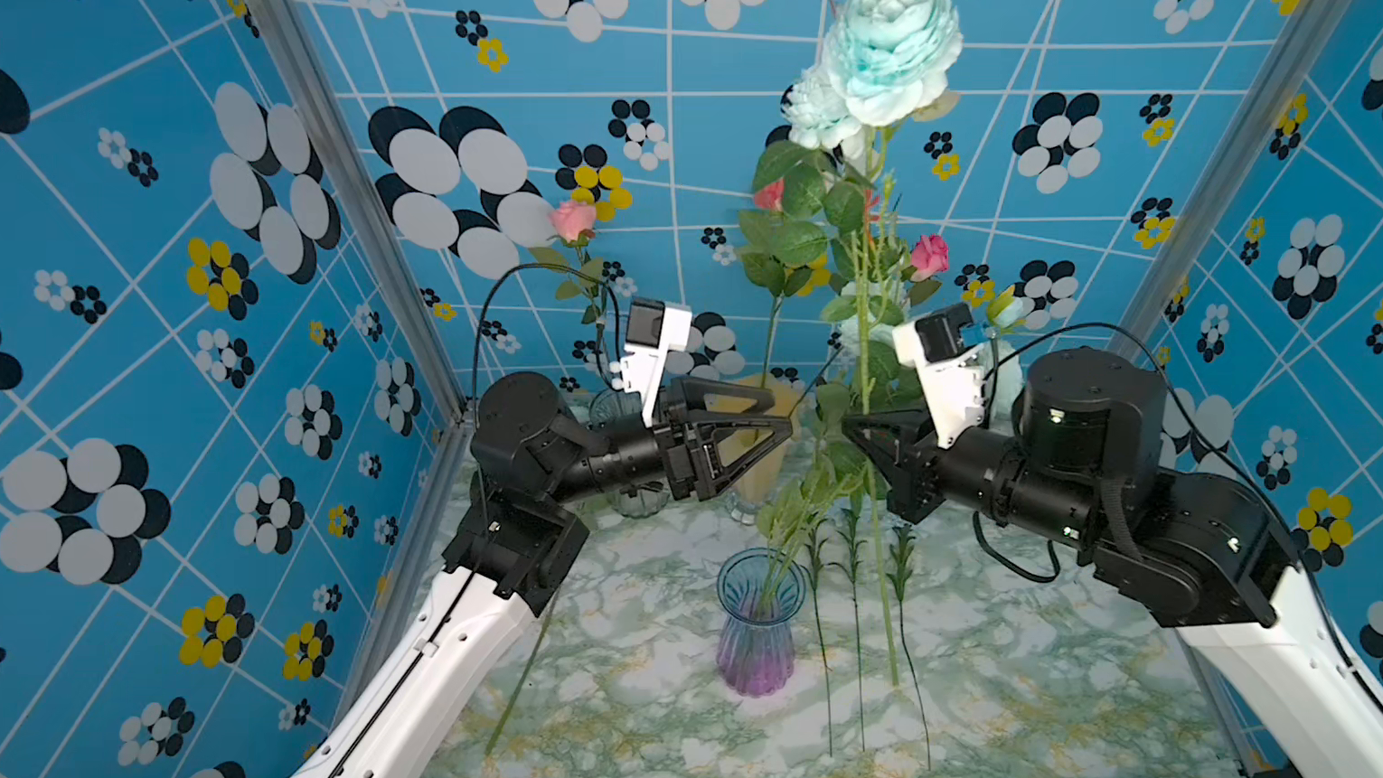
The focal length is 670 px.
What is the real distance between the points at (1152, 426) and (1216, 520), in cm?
6.3
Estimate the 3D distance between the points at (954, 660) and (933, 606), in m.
0.082
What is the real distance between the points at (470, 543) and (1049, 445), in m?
0.395
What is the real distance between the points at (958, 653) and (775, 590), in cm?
32.1
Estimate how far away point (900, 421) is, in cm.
48.8
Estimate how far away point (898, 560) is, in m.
1.003
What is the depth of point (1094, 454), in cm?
38.3
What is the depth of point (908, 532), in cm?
102.9
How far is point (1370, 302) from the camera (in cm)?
72.4
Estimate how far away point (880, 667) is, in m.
0.915
